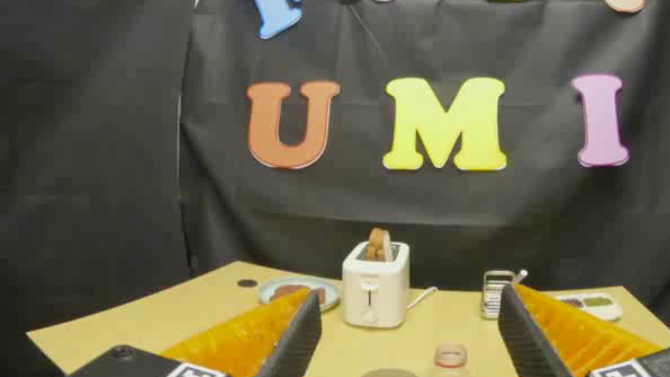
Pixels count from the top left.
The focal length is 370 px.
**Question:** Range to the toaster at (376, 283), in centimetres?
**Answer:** Looks like 70.2 centimetres.

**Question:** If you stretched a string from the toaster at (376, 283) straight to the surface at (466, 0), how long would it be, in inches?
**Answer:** I get 37.8 inches.

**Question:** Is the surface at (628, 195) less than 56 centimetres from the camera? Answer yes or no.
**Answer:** No

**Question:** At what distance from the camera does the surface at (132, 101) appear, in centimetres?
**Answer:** Roughly 113.5 centimetres.

